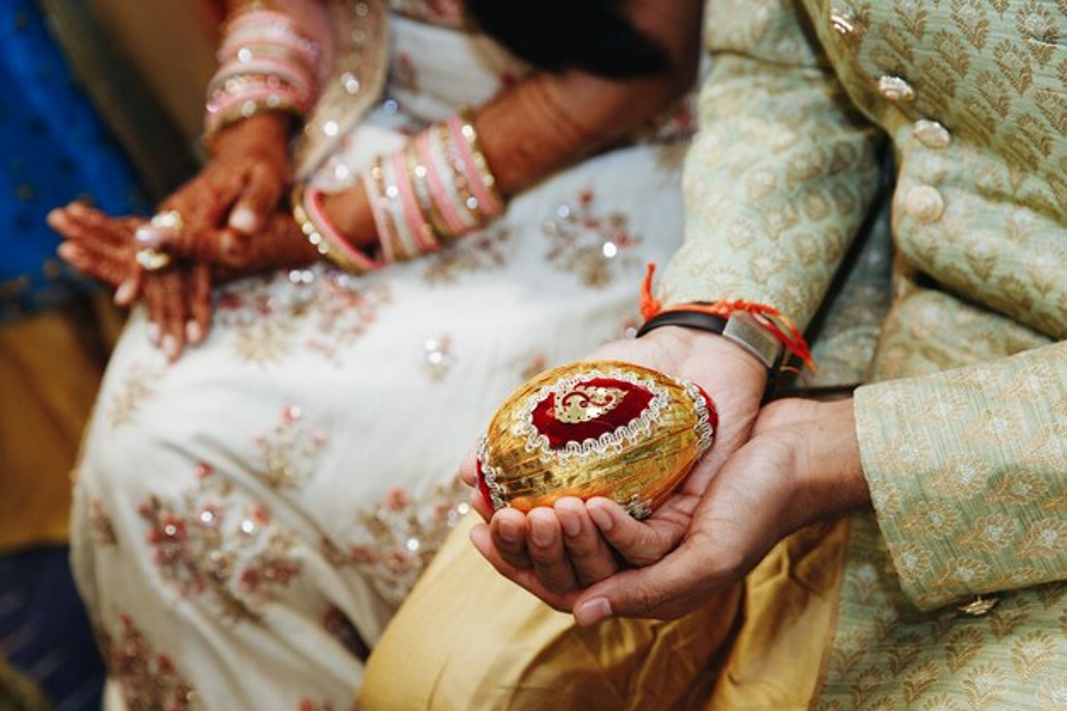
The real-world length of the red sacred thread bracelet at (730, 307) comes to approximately 82 millimeters.
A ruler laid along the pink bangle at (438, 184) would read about 65 millimeters.
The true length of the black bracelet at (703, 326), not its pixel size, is 61 millimeters.
